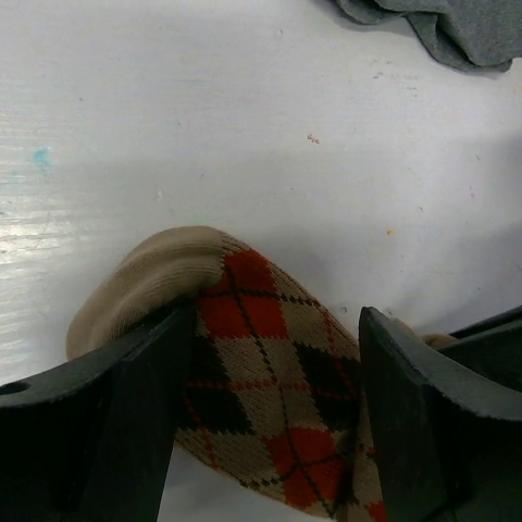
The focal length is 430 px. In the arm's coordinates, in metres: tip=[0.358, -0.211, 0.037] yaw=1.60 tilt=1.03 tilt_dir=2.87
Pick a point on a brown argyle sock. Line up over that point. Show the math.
Brown argyle sock: at (274, 415)
Going straight down, the gripper lands at: (268, 313)
Error right in the picture: about 0.006 m
Error up in the picture: about -0.038 m
Picture right, in the arm's axes = (cos(yaw), sin(yaw)) = (cos(1.60), sin(1.60)) = (-0.029, 1.000)
Picture up, in the arm's axes = (-sin(yaw), cos(yaw)) = (-1.000, -0.029)
Move = error right * picture right + error up * picture up = 0.006 * (-0.029, 1.000) + (-0.038) * (-1.000, -0.029) = (0.038, 0.007) m
New position = tip + move = (0.358, -0.211) + (0.038, 0.007) = (0.396, -0.204) m
Distance to move = sqrt(0.038^2 + 0.007^2) = 0.039 m
Already lined up (within 0.02 m)? 0.039 >= 0.02, so no
